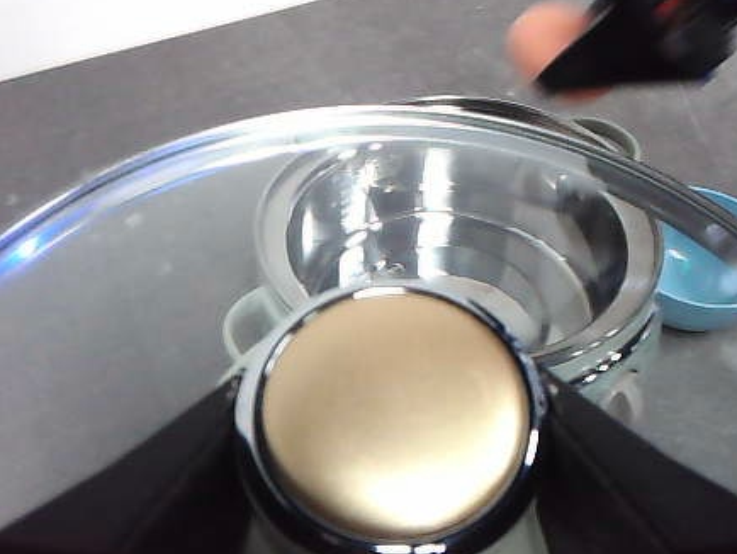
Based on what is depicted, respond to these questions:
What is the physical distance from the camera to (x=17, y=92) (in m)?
0.79

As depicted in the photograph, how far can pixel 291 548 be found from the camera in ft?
0.32

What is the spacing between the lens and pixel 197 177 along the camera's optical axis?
0.624 feet

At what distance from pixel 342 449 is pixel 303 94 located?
0.70 meters

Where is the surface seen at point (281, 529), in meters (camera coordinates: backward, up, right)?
(-0.096, -0.031, -0.011)

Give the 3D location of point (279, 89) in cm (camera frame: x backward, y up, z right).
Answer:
(-77.8, 19.1, -9.1)

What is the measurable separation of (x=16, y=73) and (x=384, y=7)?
407mm

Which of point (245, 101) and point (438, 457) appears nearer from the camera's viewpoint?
point (438, 457)

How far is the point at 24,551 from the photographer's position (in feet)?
0.22

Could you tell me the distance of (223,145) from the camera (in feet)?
0.62

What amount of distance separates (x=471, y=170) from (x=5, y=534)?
5.78 inches

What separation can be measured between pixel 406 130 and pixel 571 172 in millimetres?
44

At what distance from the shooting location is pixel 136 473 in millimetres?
95

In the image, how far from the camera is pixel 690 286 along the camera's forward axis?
1.739 feet

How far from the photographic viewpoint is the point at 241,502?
4.59 inches

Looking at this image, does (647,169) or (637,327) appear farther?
(637,327)

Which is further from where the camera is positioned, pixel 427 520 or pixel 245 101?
pixel 245 101

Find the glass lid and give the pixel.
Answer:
[90,303]
